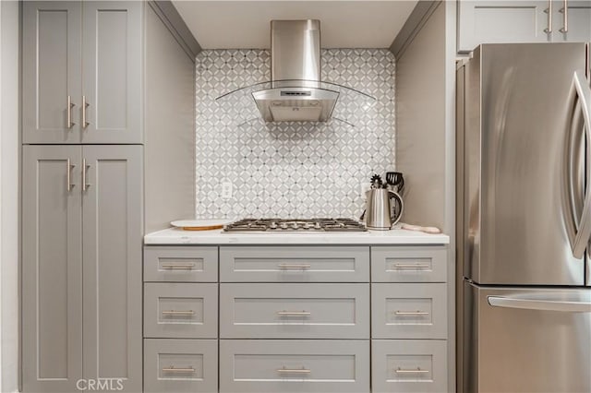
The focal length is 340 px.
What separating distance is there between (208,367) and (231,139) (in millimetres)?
1472

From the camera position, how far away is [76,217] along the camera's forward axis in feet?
5.46

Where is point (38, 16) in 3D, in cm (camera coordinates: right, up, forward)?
(-125, 88, 167)

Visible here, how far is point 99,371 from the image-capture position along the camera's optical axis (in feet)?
5.45

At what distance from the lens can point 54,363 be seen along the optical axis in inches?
65.7

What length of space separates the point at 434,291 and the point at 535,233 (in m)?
0.49

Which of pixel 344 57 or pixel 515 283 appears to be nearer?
pixel 515 283

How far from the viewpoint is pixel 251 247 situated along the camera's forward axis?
5.43 feet

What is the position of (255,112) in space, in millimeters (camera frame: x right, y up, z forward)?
(-287, 605, 2453)

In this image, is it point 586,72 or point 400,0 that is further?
point 400,0

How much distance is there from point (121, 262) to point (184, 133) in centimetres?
94

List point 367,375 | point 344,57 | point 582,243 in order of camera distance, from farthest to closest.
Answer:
point 344,57 > point 367,375 > point 582,243

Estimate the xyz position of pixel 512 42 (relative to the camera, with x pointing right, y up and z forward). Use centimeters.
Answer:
(101, 71, 159)

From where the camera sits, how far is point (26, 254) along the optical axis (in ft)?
5.48

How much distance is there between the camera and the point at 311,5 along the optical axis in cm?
192

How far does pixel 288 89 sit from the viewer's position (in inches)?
73.8

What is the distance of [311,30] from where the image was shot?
203 cm

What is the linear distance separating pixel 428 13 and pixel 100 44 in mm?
1708

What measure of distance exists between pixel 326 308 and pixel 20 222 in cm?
155

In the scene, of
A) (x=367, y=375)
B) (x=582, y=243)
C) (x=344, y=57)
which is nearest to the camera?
(x=582, y=243)

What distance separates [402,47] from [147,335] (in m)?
2.28

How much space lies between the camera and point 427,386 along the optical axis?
5.40 ft
